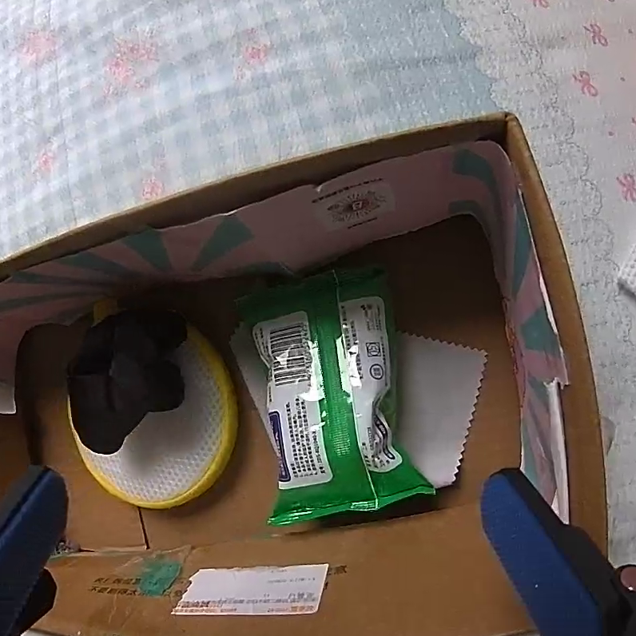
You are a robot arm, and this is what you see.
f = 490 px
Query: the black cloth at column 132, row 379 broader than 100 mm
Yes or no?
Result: no
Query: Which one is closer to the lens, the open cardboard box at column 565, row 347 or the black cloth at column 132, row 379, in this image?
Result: It looks like the open cardboard box is nearer.
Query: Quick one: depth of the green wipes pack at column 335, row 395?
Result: Its depth is about 205 mm.
